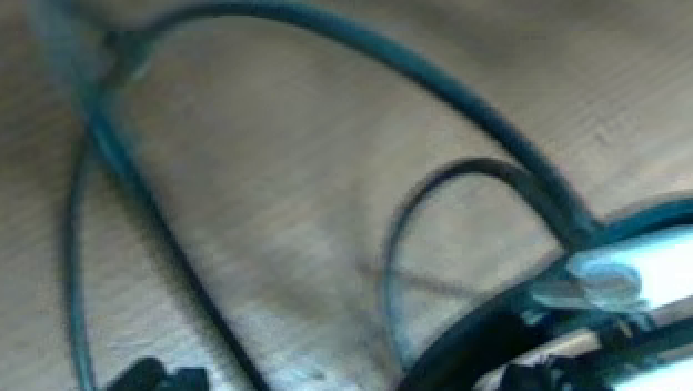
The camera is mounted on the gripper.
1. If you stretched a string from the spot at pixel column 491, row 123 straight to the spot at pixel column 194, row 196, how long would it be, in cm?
10.8 centimeters
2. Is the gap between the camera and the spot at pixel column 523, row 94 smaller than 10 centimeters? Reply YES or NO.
NO
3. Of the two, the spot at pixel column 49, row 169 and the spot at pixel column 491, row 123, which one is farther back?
the spot at pixel column 491, row 123
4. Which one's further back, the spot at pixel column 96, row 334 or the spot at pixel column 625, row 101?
the spot at pixel column 625, row 101
